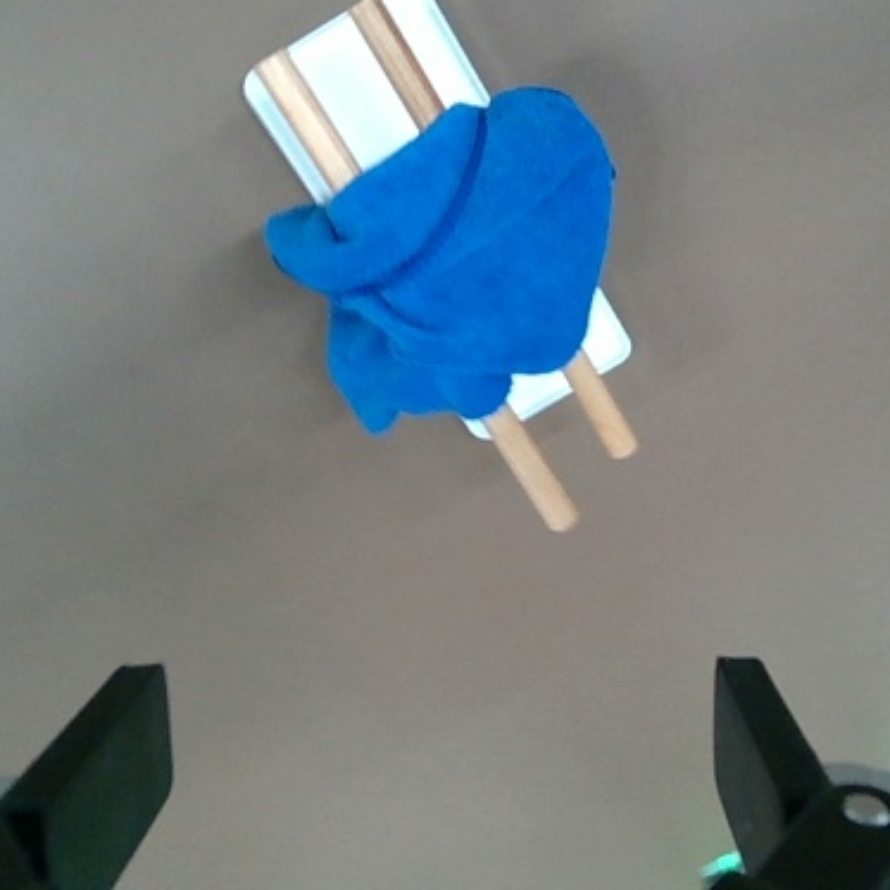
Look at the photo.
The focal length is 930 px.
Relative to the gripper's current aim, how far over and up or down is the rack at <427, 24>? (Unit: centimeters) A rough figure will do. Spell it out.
left by three centimetres, then up by nineteen centimetres
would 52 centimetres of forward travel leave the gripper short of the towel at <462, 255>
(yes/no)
no
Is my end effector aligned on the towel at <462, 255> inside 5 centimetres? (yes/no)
no
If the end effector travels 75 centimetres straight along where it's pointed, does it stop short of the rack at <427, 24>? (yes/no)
no
